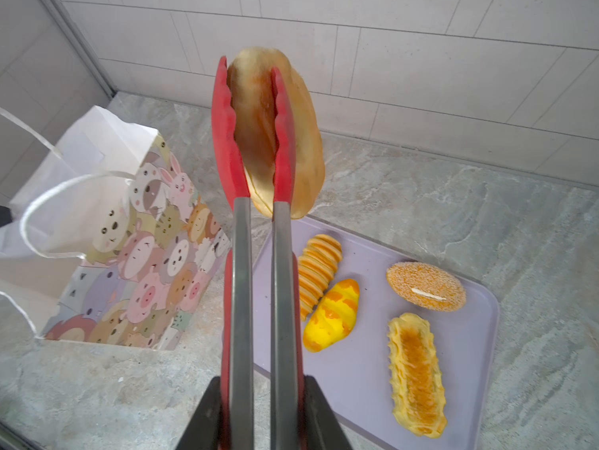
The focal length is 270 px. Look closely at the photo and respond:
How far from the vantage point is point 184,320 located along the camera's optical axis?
41.9cm

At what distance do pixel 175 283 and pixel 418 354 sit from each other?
0.352 metres

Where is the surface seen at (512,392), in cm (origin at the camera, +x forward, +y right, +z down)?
(41.2, 29.6, 22.2)

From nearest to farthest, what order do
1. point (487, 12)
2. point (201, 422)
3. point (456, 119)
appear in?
point (201, 422) < point (487, 12) < point (456, 119)

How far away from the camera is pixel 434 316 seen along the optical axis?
1.479 ft

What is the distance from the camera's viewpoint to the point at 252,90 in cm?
13.0

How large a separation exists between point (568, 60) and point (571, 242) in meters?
0.262

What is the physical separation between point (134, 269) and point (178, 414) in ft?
0.865

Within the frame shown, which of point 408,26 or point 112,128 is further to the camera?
point 408,26

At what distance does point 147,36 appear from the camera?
0.574 meters

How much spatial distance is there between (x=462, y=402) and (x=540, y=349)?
142mm

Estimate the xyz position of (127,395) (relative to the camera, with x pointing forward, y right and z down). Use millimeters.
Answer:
(392, -284, 264)

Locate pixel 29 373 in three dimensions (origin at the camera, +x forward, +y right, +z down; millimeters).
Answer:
(402, -486, 248)

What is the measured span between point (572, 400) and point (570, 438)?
45 mm

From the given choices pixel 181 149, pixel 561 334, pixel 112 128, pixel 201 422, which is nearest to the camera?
pixel 201 422

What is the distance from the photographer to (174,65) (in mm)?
619

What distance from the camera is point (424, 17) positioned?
0.438 metres

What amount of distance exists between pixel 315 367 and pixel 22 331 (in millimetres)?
557

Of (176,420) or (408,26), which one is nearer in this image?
(176,420)

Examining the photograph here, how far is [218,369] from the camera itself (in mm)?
413

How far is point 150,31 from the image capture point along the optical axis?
563 millimetres

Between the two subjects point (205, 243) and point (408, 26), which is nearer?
point (205, 243)

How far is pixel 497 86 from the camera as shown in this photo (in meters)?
0.491
